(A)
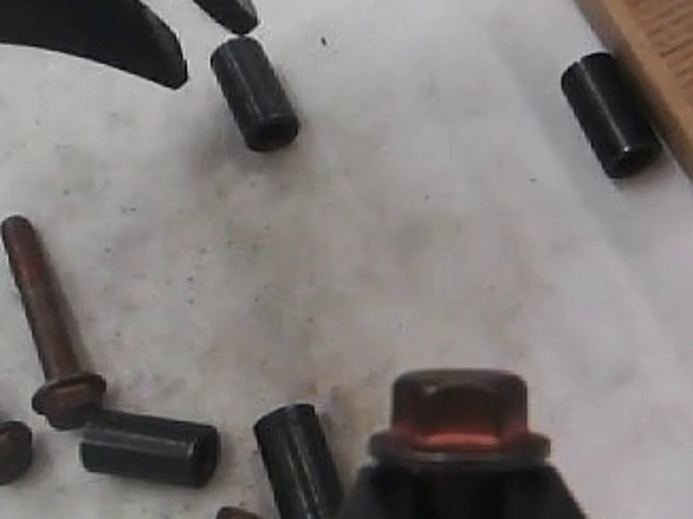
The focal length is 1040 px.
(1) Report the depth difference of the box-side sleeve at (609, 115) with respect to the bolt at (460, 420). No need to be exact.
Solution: Around 18 cm
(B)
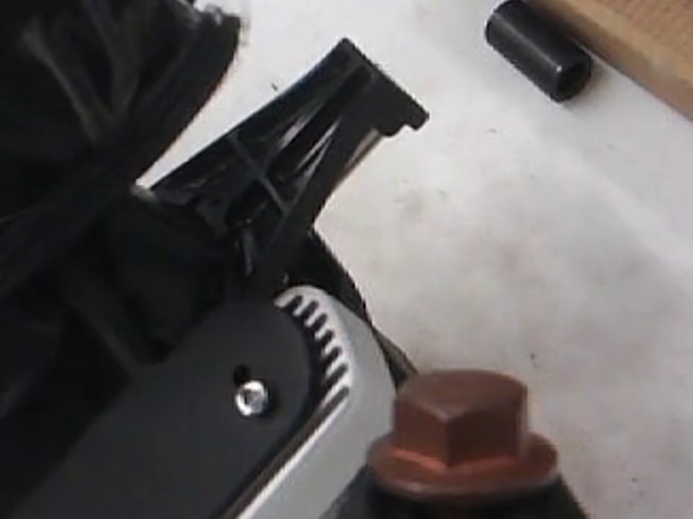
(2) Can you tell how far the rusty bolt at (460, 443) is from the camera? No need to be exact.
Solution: Around 10 cm
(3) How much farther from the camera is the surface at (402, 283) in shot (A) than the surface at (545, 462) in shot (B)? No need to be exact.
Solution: 20 cm
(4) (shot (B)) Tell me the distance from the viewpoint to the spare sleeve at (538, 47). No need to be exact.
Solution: Around 32 cm
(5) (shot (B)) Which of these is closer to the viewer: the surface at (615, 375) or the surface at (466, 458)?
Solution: The surface at (466, 458)
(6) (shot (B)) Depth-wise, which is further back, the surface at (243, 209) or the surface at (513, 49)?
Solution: The surface at (513, 49)
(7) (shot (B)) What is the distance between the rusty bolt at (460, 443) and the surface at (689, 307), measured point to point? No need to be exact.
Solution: Around 20 cm
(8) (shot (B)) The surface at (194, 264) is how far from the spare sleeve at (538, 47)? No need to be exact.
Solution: Around 15 cm
